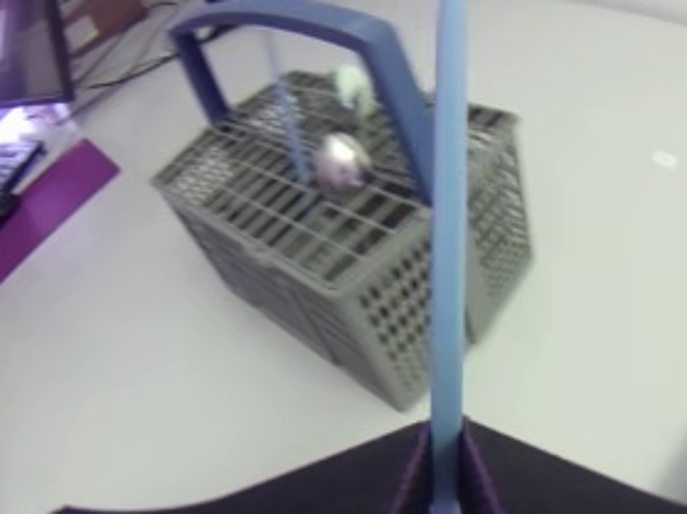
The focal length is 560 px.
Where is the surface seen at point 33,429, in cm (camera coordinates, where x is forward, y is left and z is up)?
(44.2, 29.2, -14.9)

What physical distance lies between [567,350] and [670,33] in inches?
17.63

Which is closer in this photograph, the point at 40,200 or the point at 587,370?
the point at 587,370

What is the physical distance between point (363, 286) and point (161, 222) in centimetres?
39.0

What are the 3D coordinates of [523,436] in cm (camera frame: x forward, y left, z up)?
(28.7, -9.7, -10.0)

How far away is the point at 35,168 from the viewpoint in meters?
0.899

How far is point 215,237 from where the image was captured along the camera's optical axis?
1.135 feet

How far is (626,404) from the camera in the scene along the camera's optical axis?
0.900 ft

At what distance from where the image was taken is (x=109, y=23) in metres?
2.030

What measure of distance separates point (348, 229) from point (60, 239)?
532 millimetres

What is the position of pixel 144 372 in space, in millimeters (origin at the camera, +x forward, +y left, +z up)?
(435, 167, -91)

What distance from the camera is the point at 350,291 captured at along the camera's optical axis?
24.9cm

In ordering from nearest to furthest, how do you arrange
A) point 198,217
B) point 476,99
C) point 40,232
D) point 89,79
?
1. point 198,217
2. point 476,99
3. point 40,232
4. point 89,79

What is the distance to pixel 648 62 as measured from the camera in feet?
1.623

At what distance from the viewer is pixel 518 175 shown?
30.6 centimetres

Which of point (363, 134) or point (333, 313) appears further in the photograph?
point (363, 134)

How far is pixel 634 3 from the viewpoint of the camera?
0.583 m

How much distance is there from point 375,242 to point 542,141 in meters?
0.260

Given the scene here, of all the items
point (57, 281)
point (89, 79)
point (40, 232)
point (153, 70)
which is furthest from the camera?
point (89, 79)

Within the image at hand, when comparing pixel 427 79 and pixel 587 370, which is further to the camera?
pixel 427 79

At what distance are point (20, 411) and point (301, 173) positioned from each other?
381mm

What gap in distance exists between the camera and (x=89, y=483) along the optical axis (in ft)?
1.237

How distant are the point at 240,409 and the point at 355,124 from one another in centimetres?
20.4
